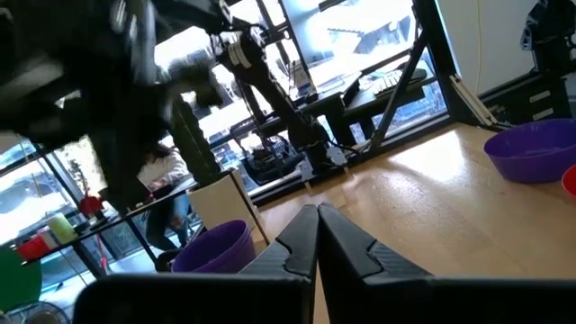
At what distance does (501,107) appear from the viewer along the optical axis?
27.90 inches

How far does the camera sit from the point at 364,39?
2892mm

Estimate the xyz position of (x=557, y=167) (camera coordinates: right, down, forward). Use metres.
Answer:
(0.346, 0.004, 0.374)

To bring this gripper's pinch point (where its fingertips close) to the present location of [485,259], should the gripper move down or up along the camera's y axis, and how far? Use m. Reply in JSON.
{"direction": "down", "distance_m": 0.086}

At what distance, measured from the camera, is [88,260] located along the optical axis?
2.571 m

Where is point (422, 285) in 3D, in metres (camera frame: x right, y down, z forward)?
(0.016, 0.015, 0.036)

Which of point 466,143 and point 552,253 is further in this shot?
point 466,143

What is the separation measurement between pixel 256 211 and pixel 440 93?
547mm

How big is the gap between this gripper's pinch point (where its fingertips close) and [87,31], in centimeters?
23.8

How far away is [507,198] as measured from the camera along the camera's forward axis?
39.7 cm

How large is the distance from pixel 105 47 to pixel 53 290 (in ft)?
13.099

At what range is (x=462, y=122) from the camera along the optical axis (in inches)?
28.15

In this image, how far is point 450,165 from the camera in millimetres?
553

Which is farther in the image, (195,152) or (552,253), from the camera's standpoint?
(195,152)

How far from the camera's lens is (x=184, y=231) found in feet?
8.539

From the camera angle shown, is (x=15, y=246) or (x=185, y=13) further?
(x=15, y=246)

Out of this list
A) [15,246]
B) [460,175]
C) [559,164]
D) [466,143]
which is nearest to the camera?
[559,164]

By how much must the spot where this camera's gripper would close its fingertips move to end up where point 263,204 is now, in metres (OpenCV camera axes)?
(-0.086, 0.092, 0.699)

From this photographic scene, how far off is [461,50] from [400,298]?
823 mm

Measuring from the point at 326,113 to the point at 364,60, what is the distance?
6.688 feet

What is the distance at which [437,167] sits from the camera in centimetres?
56.8

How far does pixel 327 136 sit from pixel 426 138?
0.251m

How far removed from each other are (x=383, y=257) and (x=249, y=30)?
50.6 centimetres

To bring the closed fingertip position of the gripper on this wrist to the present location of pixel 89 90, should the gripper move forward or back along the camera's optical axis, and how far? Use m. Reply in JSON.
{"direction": "forward", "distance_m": 0.120}

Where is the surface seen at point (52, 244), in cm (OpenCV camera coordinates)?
(-173.0, 57.8, 209.2)

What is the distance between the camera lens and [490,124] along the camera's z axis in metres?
0.622

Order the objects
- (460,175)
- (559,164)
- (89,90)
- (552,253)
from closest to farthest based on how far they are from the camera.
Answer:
(89,90) < (552,253) < (559,164) < (460,175)
